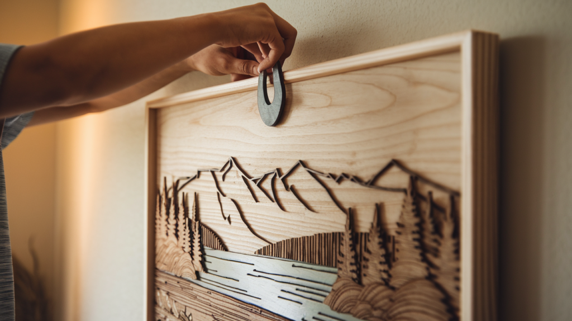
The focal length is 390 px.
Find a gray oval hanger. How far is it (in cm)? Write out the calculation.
Location: (279, 99)
Opposite edges: (269, 125), (276, 62)
Size in the image = √((276 - 269)² + (125 - 62)²) = 63 px
Actual size ≈ 9.0 cm
Distance from the camera = focal length × actual size / size in the image = 390 × 9.0 / 63 = 55.7 cm
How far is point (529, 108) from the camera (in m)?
0.407
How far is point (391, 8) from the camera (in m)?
0.507
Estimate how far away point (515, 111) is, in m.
0.414
